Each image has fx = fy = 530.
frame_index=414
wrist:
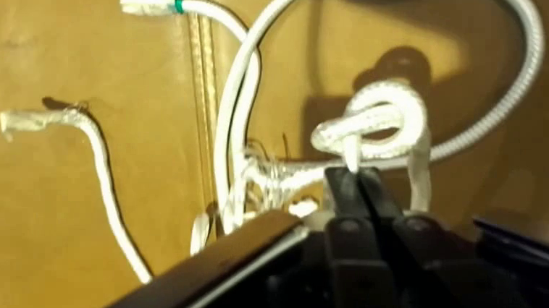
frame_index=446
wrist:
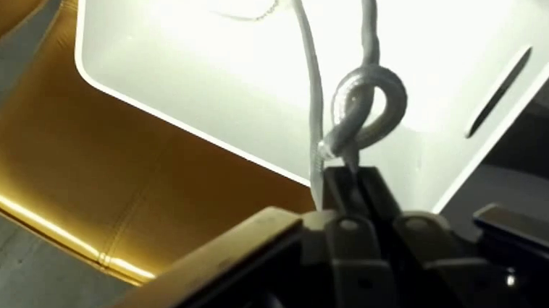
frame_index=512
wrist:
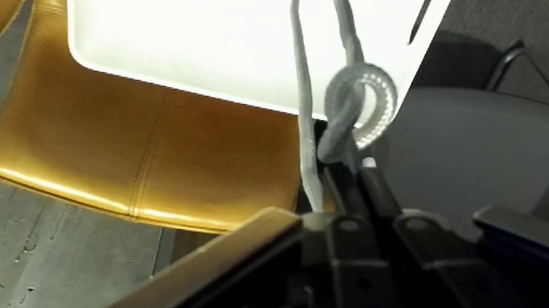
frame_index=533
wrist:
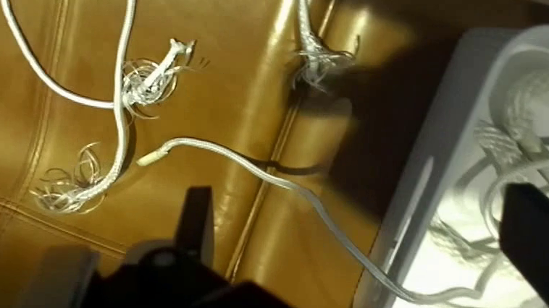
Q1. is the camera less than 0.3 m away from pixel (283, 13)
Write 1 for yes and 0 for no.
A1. 0

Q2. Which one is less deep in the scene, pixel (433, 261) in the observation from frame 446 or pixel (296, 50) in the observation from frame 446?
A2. pixel (433, 261) in the observation from frame 446

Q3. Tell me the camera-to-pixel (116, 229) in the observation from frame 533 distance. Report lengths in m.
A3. 0.468 m

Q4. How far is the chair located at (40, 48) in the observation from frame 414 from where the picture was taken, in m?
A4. 0.287 m

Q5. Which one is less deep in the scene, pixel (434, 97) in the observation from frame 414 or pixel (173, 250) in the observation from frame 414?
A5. pixel (434, 97) in the observation from frame 414

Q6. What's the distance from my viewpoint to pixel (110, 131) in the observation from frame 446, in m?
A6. 0.576 m

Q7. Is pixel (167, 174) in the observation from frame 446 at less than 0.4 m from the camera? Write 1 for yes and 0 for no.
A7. 0

